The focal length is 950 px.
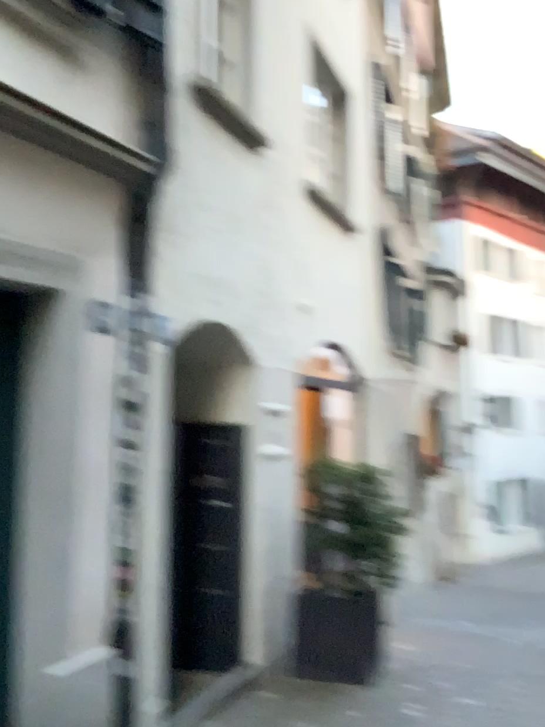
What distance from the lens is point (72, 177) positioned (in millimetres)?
4385

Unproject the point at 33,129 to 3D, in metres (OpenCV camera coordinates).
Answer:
(-1.01, -0.99, 3.99)

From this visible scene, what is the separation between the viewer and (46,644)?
4376 mm

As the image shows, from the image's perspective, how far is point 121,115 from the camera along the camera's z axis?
464 centimetres

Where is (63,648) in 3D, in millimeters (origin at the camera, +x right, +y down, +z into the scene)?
(-957, 1309, 4447)

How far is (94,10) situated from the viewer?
446 centimetres

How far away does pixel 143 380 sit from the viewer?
4.83m

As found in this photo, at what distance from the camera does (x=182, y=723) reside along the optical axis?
5.01 metres

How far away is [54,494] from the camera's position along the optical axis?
14.4 feet

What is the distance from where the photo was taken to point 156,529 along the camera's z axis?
4.89 m

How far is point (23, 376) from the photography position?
4353 millimetres

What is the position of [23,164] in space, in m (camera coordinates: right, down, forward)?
(-1.06, -0.85, 4.04)
